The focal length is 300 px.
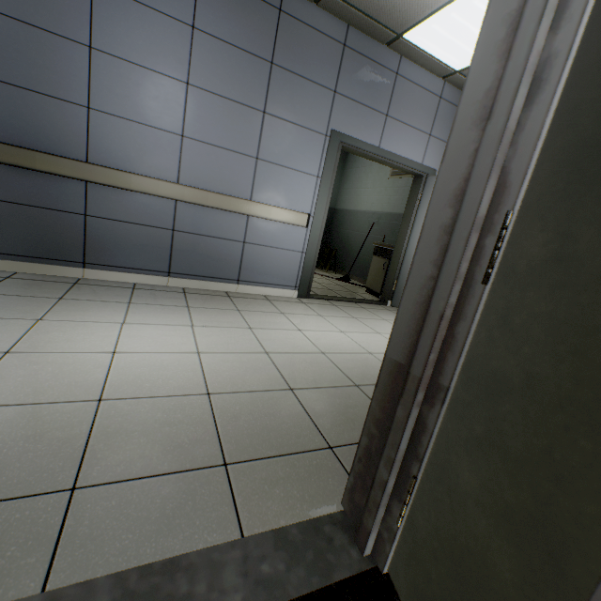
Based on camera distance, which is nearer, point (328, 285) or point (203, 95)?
point (203, 95)

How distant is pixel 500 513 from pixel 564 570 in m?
0.12

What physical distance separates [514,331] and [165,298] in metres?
3.03

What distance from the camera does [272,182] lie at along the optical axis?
3654 mm

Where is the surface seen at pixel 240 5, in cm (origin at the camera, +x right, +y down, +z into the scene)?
(-60, -296, 301)

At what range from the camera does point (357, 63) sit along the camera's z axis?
363 cm

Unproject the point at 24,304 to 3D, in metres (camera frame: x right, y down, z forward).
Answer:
(-2.07, 0.03, 2.25)

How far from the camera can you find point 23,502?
0.92 metres

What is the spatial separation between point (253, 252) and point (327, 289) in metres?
1.87

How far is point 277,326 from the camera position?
2.93m

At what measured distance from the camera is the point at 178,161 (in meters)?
3.20

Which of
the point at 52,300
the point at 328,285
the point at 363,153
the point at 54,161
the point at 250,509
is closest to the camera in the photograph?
the point at 250,509

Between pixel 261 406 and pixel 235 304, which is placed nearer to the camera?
pixel 261 406

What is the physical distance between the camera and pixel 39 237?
2922 millimetres

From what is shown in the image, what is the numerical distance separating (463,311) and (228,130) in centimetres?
338

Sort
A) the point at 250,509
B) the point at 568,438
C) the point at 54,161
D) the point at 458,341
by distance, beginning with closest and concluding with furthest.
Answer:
the point at 568,438
the point at 458,341
the point at 250,509
the point at 54,161

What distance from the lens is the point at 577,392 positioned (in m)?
0.53

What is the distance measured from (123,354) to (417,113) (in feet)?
15.1

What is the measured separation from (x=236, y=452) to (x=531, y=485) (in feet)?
3.46

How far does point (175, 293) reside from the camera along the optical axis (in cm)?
328

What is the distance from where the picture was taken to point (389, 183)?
20.8ft

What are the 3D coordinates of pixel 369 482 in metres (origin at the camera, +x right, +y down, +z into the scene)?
(0.23, 0.62, 1.02)

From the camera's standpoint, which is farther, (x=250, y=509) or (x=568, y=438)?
(x=250, y=509)
